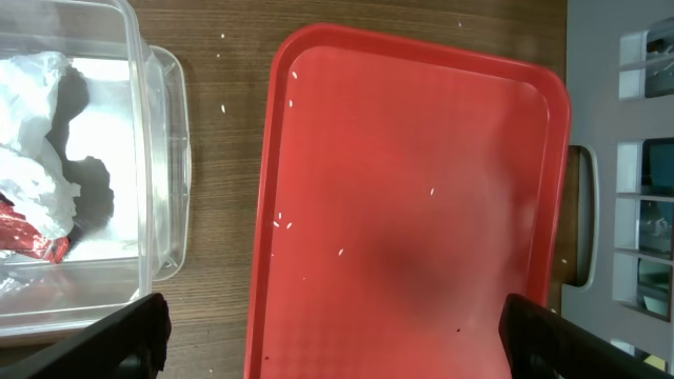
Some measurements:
lateral and vertical end effector move to the white tissue at (31, 137) = Left 0.207 meters, up 0.004 meters
side shift to align with the red-and-white wrapper at (25, 237) = Left 0.229 meters
the red-and-white wrapper at (25, 237) offset from the gripper tips along pointing direction = 0.137 meters
camera-to-white tissue at (31, 137) distance = 0.230 meters
